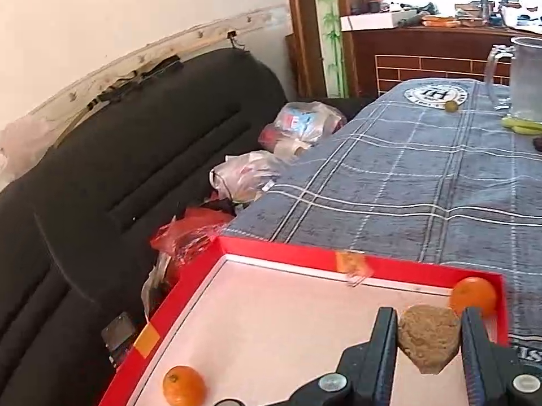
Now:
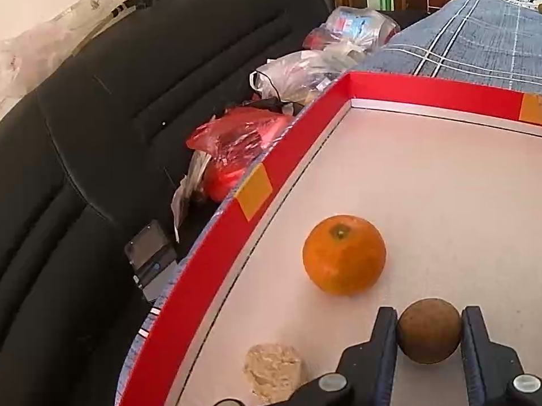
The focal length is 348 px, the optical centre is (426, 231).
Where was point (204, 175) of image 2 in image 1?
[167, 271]
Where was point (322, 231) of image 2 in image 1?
[167, 376]
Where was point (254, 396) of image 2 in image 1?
out of view
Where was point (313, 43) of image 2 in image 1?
[266, 139]
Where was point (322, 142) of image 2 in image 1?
[198, 296]
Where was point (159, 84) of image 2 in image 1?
[128, 182]
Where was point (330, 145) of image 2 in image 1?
[203, 299]
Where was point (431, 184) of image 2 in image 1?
[254, 337]
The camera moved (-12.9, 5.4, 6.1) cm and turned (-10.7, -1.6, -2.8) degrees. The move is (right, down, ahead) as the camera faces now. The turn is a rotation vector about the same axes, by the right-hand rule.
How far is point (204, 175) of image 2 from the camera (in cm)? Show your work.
Same point in image 1: (167, 271)
Lens distortion: too large to triangulate
Estimated depth ~ 59.6 cm
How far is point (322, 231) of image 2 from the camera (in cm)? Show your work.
Same point in image 1: (167, 376)
Lens distortion: too large to triangulate
Estimated depth ~ 12.5 cm
